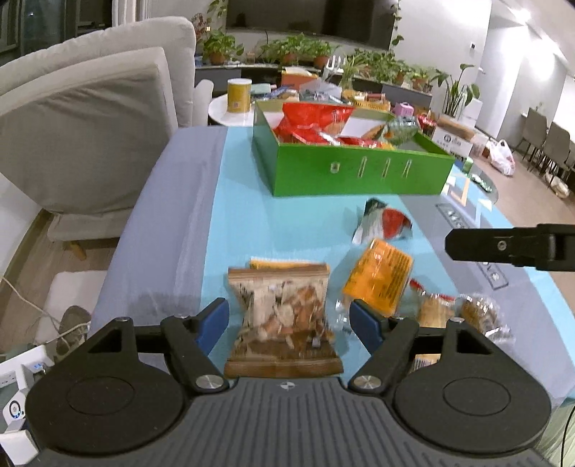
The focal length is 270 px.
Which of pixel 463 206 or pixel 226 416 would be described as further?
pixel 463 206

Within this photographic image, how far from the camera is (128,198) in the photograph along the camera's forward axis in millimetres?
675

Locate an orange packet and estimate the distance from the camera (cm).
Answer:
[377, 280], 19.5 cm

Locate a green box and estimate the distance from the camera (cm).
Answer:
[359,172], 32.0 cm

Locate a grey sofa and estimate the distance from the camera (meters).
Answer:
(90, 126), 0.389 meters

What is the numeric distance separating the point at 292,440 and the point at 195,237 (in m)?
0.238

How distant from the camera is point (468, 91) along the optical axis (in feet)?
6.925

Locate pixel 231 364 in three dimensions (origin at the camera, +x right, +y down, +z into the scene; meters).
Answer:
(-0.033, 0.074, 0.147)

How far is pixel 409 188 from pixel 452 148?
1.800 ft

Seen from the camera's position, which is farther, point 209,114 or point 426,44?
point 426,44

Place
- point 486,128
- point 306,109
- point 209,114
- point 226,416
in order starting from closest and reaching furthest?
point 226,416, point 306,109, point 209,114, point 486,128

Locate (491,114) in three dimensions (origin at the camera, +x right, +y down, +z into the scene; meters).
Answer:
(3.138, -1.944, 2.887)

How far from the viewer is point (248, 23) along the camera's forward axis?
69.40 inches

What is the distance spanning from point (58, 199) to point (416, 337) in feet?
2.934

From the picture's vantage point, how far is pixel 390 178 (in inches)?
13.29

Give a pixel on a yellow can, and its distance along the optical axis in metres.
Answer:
[239, 95], 0.809 metres

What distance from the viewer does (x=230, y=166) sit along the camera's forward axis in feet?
1.198

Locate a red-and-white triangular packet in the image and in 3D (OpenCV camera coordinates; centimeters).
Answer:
(385, 223), at (9.8, -1.8, 25.8)

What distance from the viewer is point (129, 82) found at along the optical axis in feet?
1.092

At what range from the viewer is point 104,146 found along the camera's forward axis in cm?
45.6

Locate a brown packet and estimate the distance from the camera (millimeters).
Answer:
(284,316), 171 millimeters

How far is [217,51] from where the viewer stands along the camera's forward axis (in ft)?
5.759

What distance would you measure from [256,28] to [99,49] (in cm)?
211.8
